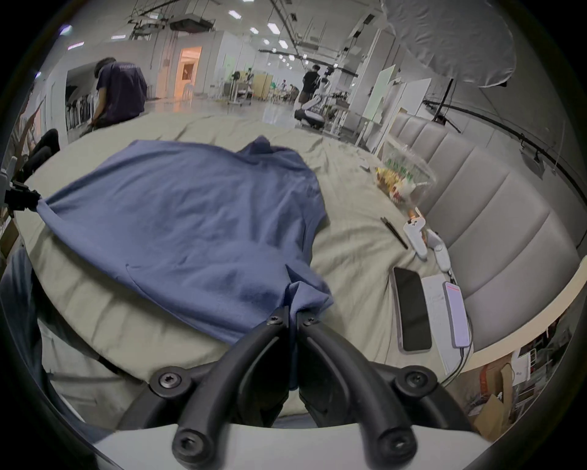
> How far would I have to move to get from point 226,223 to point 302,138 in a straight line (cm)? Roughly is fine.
69 cm
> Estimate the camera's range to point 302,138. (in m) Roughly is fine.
0.76 m
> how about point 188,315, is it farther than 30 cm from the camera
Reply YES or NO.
NO
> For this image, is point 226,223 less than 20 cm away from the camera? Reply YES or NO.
NO
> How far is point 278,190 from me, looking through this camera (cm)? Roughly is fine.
36 cm
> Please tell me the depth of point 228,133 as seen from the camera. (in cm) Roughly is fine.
58 cm
